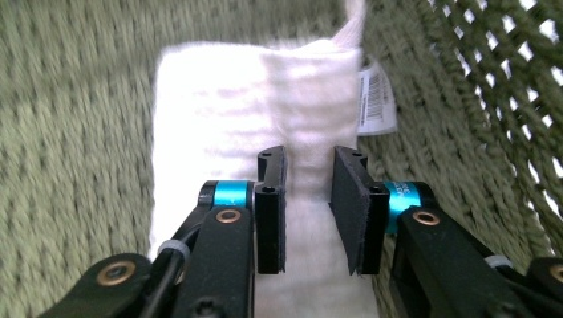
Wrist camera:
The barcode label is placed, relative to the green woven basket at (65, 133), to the right in this shot.
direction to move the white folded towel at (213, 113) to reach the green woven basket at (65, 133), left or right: left
